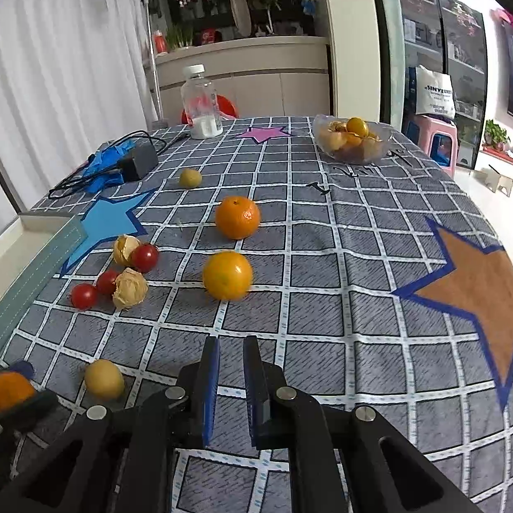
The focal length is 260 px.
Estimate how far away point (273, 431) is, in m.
0.064
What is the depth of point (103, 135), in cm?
107.7
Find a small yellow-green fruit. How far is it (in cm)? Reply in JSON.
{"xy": [190, 177], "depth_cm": 29.5}
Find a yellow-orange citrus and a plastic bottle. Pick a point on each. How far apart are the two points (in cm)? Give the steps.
Yellow-orange citrus: pixel (227, 275), depth: about 16.1 cm
Plastic bottle: pixel (201, 102), depth: about 40.7 cm
Offset in the image plane: about 34.1 cm
Depth offset = 40.7 - 16.1 = 24.6 cm
Distance = sqrt(offset in the image plane^2 + depth offset^2) = sqrt(34.1^2 + 24.6^2) = 42.0 cm
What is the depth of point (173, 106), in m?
1.335
